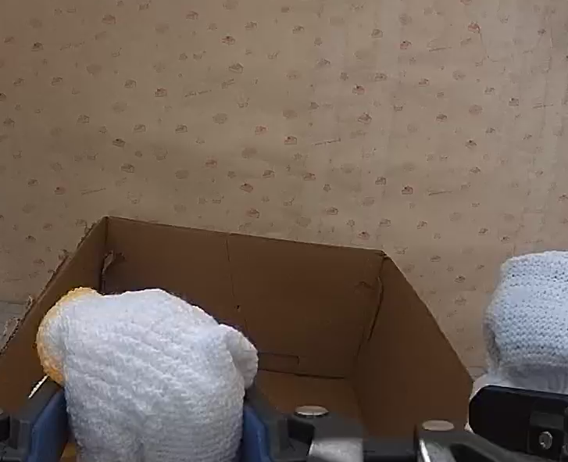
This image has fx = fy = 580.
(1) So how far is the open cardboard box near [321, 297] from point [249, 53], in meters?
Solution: 0.203
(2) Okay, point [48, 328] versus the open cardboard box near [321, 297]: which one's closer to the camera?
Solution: point [48, 328]
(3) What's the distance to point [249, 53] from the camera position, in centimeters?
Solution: 45.5
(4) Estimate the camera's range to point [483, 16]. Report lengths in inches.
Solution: 17.9
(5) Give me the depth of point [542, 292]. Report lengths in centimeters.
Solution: 17.1
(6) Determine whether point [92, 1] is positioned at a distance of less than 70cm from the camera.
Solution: Yep
